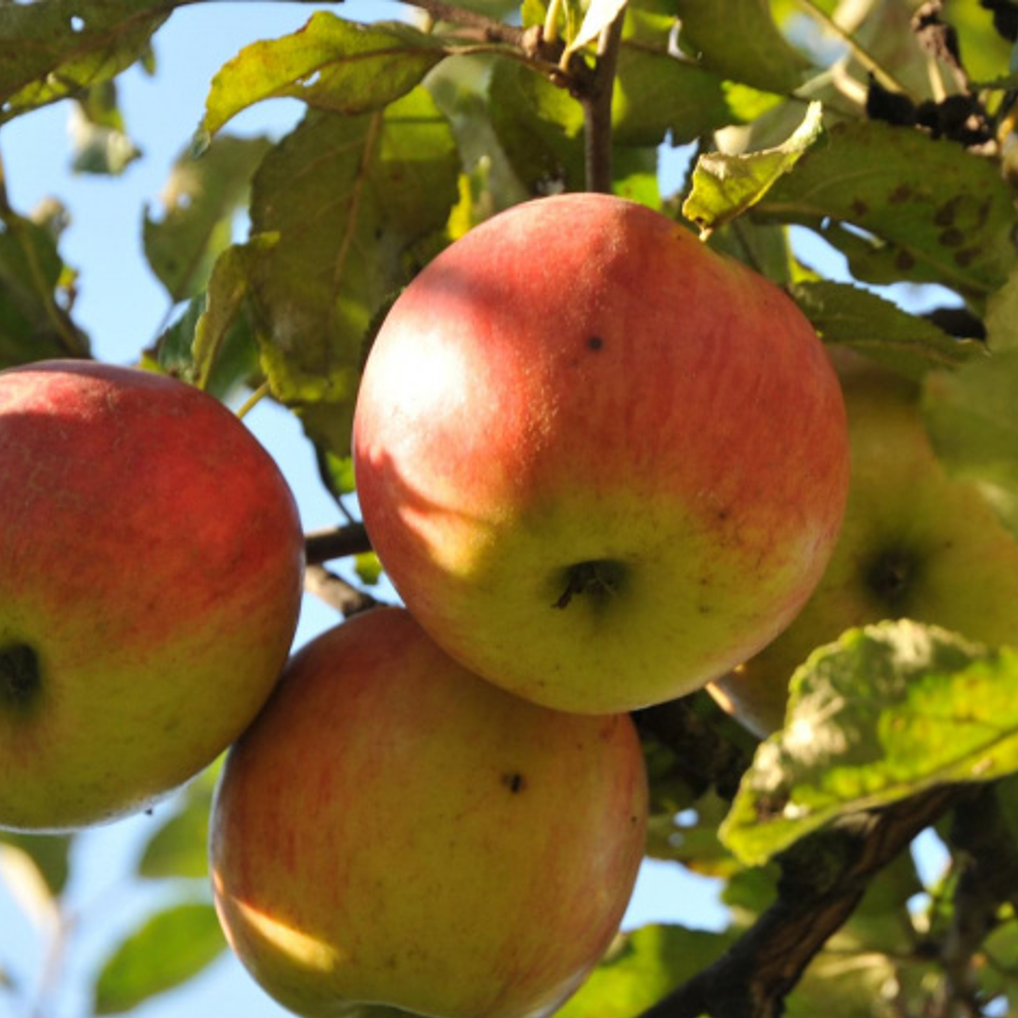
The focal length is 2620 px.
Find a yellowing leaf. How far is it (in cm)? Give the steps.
Location: (323, 70)
Opposite edges: (209, 94), (445, 46)
Apparent size = sqrt((445 - 209)^2 + (94 - 46)^2) = 241 px
Real size ≈ 4.0 cm
Distance from the camera = focal length * real size / apparent size = 2620 * 4.0 / 241 = 43.5 cm
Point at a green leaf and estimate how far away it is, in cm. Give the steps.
Location: (345, 245)
Opposite edges: (293, 406), (401, 98)
Apparent size = sqrt((401 - 293)^2 + (406 - 98)^2) = 326 px
Real size ≈ 6.3 cm
Distance from the camera = focal length * real size / apparent size = 2620 * 6.3 / 326 = 50.6 cm
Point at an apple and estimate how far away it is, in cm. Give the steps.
Location: (596, 453)
Opposite edges: (488, 224), (705, 679)
Apparent size = sqrt((705 - 488)^2 + (679 - 224)^2) = 504 px
Real size ≈ 7.5 cm
Distance from the camera = focal length * real size / apparent size = 2620 * 7.5 / 504 = 39.0 cm
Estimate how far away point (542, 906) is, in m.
0.440
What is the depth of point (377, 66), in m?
0.446
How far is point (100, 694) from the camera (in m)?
0.418
